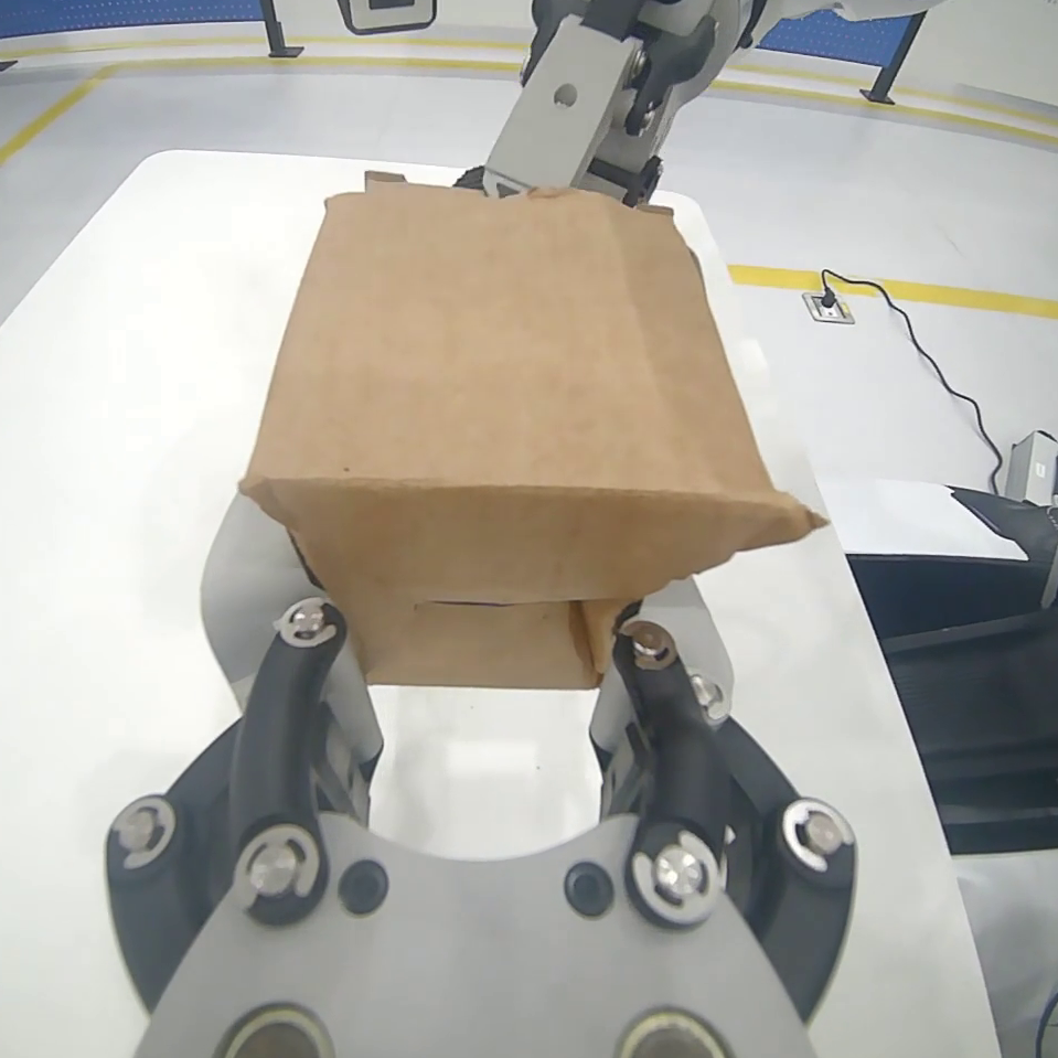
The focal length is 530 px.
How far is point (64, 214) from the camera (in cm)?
159.9
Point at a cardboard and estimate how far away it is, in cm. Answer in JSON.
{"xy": [506, 427], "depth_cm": 7.7}
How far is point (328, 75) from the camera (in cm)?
229.7
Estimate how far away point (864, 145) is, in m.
2.107
